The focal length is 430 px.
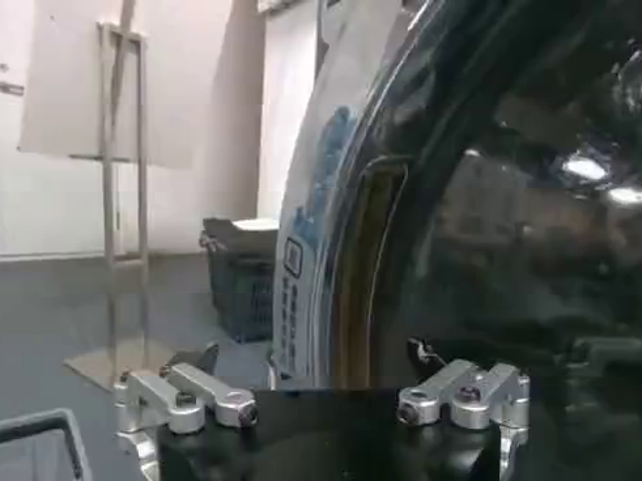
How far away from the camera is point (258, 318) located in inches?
67.75

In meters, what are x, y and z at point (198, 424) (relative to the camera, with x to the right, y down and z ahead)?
(-0.037, 0.055, 0.126)

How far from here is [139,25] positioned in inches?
45.40

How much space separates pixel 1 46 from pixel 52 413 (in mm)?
2584

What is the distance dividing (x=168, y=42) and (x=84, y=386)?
3.393 feet

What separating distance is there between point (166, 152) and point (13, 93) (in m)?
1.824

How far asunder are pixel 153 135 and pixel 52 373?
2.646ft

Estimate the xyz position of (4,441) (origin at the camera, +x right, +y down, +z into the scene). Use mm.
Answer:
(-497, 315, 638)

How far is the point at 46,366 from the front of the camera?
52.26 inches

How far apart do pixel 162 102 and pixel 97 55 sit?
0.214 metres

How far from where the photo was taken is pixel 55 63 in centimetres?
105.3

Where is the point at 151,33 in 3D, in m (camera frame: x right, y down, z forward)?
(-0.474, -0.575, 1.181)

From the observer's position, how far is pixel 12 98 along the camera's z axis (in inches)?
96.06

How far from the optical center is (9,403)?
108.9 centimetres

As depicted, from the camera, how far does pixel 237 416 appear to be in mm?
128

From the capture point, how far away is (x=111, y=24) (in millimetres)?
1103

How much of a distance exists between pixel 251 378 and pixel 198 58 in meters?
1.026

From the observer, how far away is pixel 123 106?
120.3 cm
